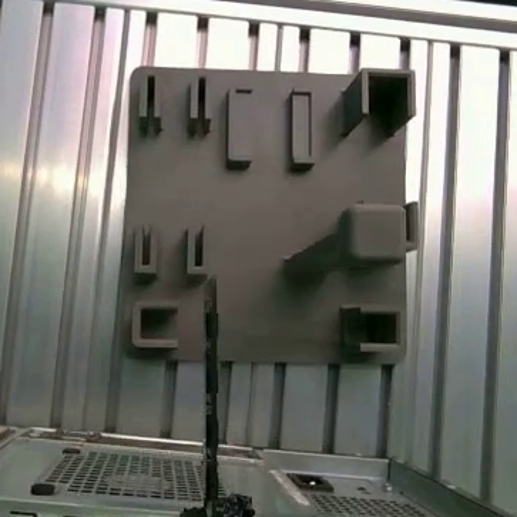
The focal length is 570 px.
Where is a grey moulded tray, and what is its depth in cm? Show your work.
Pixel: (268, 190)
Edge pixels: (126, 215), (416, 216)
Apparent span = √((416 - 126)² + (216 - 215)²) = 290 px
Real span ≈ 20.0 cm
Depth = focal length × real span / apparent span = 570 × 20.0 / 290 = 39.3 cm
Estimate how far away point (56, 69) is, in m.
0.423
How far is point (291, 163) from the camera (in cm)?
41.4
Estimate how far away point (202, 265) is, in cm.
38.5
